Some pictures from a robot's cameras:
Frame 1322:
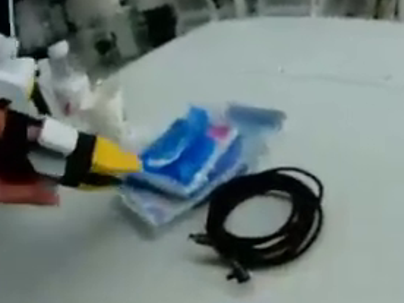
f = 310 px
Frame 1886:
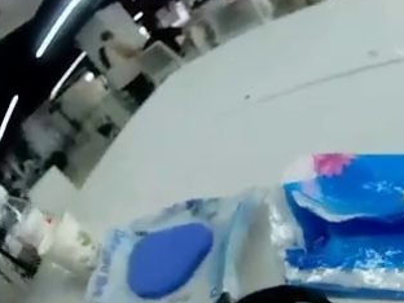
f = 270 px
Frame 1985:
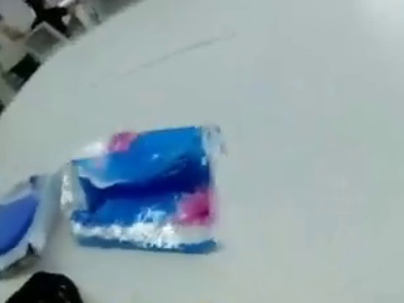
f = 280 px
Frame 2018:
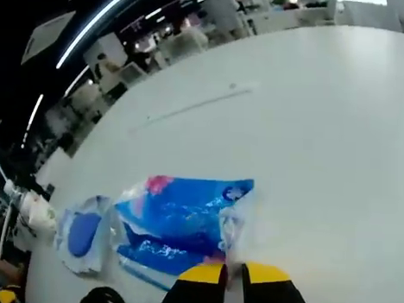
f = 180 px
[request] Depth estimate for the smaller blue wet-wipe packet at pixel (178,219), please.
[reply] Estimated at 5.5 inches.
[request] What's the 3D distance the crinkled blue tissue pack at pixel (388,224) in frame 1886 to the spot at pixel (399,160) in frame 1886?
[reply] Approximately 2.6 inches.
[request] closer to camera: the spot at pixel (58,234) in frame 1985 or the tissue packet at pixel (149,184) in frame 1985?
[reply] The tissue packet at pixel (149,184) in frame 1985 is closer.
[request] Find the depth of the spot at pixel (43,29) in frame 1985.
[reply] Close to 89.8 inches.
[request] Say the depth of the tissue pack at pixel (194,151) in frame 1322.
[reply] Looks like 14.0 inches.
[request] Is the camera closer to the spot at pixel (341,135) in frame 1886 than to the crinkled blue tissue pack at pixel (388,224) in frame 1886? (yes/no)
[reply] No.
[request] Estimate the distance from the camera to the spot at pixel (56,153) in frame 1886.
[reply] It's about 171.8 inches away.
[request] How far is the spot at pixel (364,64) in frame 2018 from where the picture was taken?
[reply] I'd estimate 8.9 inches.
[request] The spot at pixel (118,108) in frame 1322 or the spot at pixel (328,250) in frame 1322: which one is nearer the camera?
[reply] Pretty sure it's the spot at pixel (328,250) in frame 1322.
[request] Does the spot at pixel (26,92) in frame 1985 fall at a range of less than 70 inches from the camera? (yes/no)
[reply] Yes.
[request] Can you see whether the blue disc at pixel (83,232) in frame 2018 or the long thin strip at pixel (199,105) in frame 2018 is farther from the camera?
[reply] I think the long thin strip.
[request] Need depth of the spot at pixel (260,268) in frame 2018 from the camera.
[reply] It's 3.2 inches away.
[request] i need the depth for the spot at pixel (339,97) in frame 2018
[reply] Its depth is about 7.5 inches.
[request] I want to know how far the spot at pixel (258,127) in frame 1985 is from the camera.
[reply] That's 8.3 inches.
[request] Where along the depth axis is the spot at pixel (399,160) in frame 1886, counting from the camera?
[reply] The camera is 6.4 inches from the spot at pixel (399,160) in frame 1886.
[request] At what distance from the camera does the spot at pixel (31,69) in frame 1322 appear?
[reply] About 10.1 inches.
